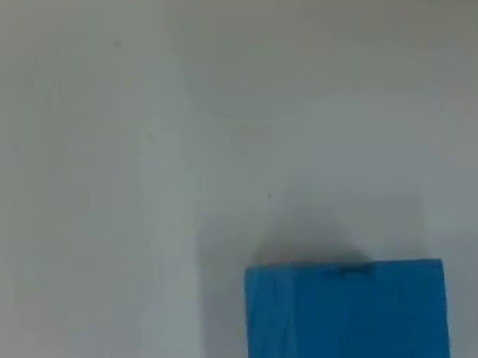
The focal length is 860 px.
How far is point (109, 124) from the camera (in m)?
0.298
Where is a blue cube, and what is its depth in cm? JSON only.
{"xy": [347, 341], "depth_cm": 25.7}
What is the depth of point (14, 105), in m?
0.291
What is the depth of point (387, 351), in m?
0.259
